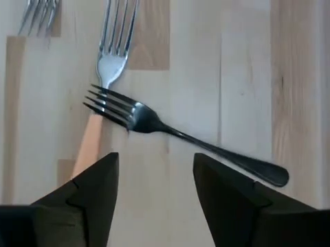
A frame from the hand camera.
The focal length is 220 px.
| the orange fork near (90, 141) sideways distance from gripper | Left 47 millimetres. |
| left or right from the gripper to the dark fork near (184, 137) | Right. |
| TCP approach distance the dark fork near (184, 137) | 69 millimetres. |
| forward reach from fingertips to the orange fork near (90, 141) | 66 millimetres. |
